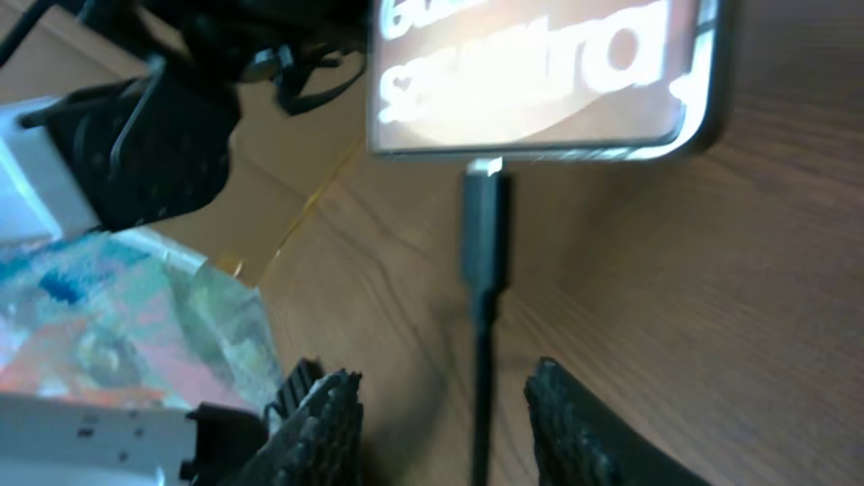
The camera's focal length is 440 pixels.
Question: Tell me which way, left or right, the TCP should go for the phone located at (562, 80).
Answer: I'd say right.

